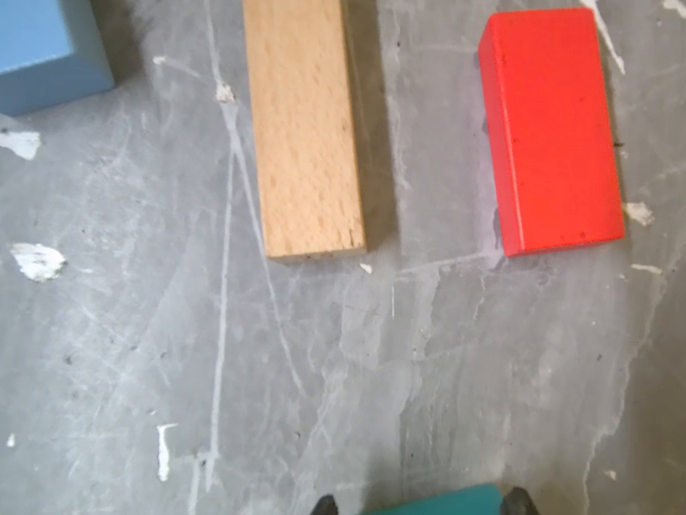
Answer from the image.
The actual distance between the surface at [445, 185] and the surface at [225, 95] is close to 0.069m.
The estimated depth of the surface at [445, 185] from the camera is 0.118m.
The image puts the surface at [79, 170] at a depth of 0.123m.
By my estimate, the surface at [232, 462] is 0.110m from the camera.
